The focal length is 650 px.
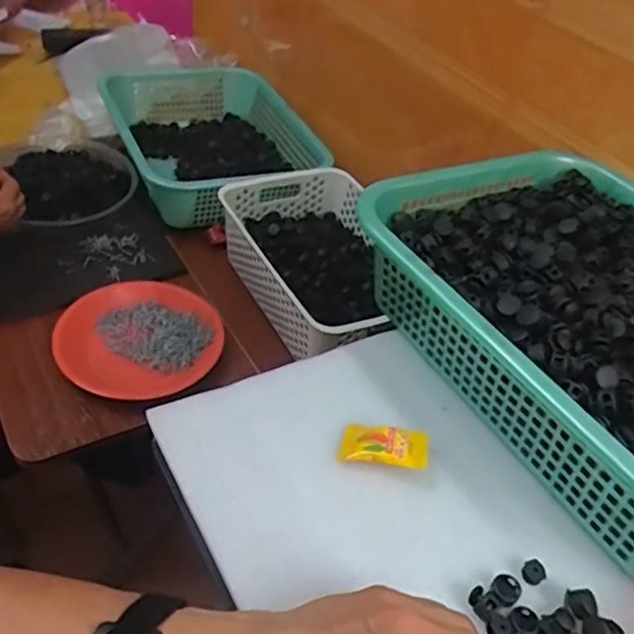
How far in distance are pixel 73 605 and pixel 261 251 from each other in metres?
0.538

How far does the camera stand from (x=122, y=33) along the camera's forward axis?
145.1cm

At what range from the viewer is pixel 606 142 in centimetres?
70.2

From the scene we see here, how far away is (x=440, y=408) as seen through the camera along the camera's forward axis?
0.505 metres

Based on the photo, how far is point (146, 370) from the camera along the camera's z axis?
772mm

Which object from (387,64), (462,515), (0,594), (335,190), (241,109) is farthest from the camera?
(241,109)

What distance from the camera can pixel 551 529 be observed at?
0.437m

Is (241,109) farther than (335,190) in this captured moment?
Yes

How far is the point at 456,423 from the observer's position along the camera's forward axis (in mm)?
500

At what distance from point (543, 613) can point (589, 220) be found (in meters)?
0.348

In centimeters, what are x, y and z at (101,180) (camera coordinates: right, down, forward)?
(-33.5, -21.3, 100.5)

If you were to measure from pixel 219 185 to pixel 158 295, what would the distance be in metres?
0.193

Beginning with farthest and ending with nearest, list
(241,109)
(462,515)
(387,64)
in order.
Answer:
(241,109), (387,64), (462,515)

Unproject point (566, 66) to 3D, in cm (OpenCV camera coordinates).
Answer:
(27.0, -27.1, 69.8)

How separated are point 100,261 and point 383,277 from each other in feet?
1.664

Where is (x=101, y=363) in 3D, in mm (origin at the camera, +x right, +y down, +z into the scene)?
(-253, 55, 759)

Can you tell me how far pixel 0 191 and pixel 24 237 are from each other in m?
0.070

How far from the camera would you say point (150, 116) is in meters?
1.240

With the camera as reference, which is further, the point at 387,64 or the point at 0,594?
the point at 387,64

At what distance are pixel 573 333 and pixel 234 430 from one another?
25.1 cm

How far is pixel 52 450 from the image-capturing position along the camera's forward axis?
0.692m

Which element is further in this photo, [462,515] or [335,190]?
[335,190]

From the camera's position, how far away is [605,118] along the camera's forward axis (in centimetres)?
68.9
